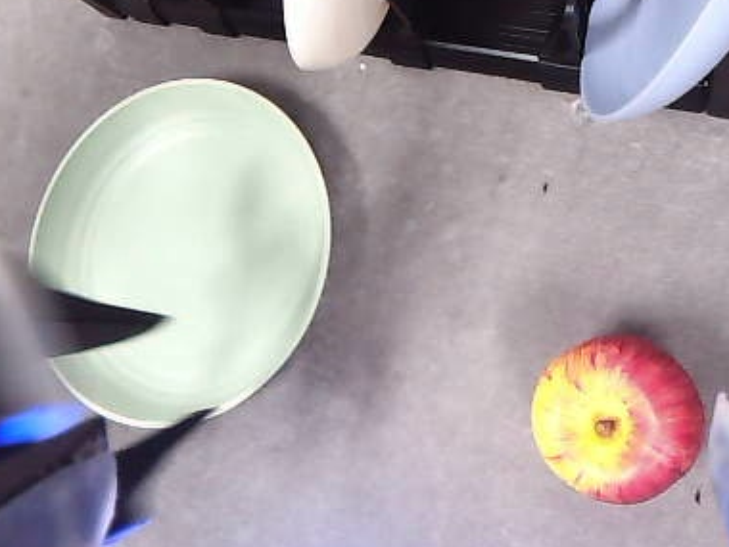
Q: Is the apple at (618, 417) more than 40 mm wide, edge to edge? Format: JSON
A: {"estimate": true}
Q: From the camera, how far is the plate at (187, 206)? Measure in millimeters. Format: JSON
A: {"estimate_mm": 516}
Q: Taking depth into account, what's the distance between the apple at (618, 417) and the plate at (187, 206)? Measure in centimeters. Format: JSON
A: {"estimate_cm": 29.2}
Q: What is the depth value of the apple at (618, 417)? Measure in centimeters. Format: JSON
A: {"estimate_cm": 35.2}
